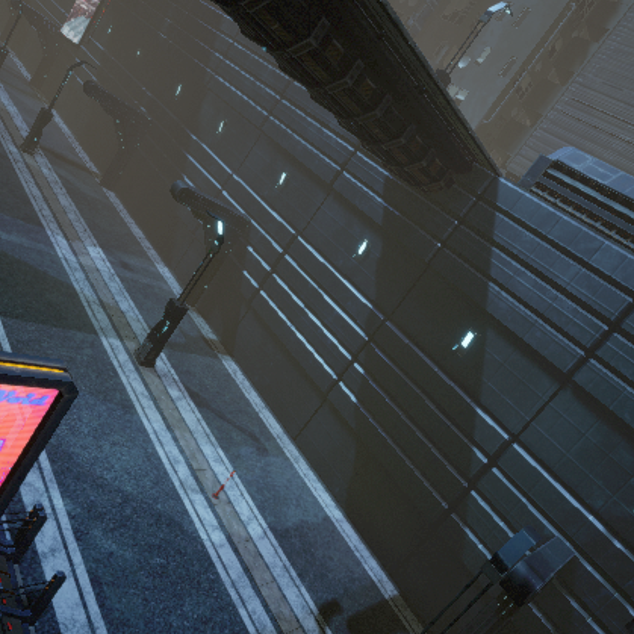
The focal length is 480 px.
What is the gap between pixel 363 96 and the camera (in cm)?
1247

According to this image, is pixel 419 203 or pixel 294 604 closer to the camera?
pixel 294 604

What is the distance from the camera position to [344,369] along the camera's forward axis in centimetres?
1756

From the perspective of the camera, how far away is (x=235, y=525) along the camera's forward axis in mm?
12911

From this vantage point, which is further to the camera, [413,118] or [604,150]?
[604,150]

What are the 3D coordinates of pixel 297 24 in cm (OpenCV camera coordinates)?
(-33, -618, 1078)

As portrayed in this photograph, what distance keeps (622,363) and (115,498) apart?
1294cm

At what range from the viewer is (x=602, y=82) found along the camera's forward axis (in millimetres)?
24769

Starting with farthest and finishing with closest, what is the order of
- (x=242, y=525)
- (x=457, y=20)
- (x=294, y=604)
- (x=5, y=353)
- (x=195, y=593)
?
(x=457, y=20) → (x=242, y=525) → (x=294, y=604) → (x=195, y=593) → (x=5, y=353)

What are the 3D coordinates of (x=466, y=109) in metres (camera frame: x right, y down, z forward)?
(10.01, -13.60, 31.64)

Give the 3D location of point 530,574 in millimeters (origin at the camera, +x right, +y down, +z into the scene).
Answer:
(4306, 5193, 9023)

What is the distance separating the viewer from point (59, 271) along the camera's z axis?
1922cm

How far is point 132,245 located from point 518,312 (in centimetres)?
1949

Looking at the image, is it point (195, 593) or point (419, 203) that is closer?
point (195, 593)

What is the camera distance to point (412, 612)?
13.9 m

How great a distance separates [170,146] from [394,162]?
684 inches

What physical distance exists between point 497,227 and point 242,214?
39.1 feet

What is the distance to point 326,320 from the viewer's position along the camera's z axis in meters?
18.5

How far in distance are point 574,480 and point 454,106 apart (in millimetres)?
10476

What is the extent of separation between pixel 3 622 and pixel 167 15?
33795 mm

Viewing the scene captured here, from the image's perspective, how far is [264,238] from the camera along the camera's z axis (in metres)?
21.8

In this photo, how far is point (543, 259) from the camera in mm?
13747

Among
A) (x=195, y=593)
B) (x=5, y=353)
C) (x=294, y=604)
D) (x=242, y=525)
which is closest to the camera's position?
(x=5, y=353)
